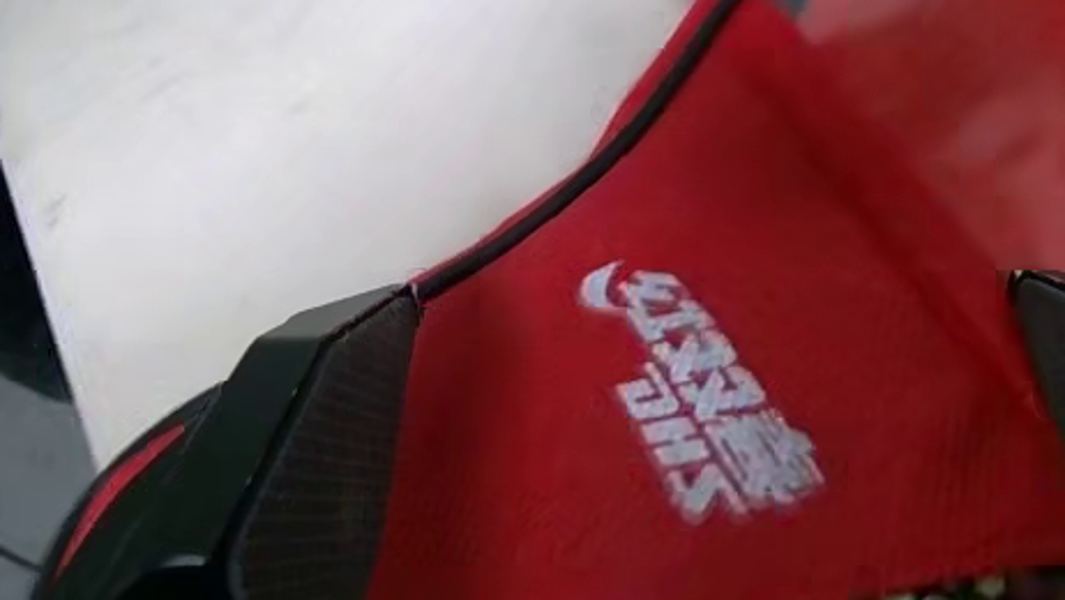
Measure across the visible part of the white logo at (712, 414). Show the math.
Real size ≈ 3.0 cm
Opposite edges: (638, 271), (760, 506)
Apparent size = sqrt((760 - 638)^2 + (506 - 271)^2) = 265 px
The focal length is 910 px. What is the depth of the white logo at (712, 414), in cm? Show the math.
Depth = focal length * real size / apparent size = 910 * 3.0 / 265 = 10.3 cm
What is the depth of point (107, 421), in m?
0.141
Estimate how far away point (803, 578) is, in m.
0.091
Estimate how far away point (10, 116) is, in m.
0.173
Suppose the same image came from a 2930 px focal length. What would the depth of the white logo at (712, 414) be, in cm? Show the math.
Depth = focal length * real size / apparent size = 2930 * 3.0 / 265 = 33.2 cm
